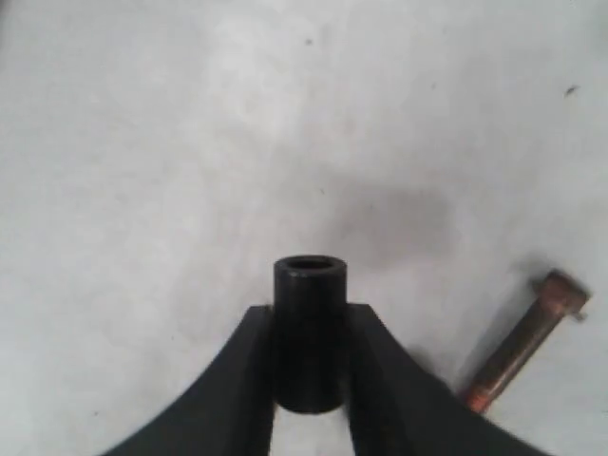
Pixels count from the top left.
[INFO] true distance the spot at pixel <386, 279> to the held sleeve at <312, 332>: 11 centimetres
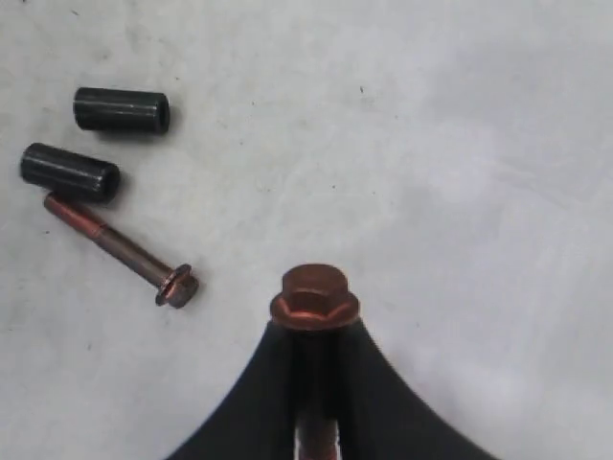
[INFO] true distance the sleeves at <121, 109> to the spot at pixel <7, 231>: 8 centimetres
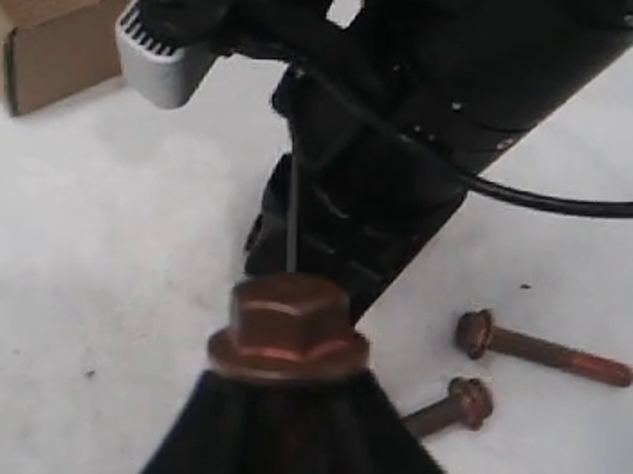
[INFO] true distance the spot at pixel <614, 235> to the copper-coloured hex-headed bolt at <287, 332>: 32 centimetres
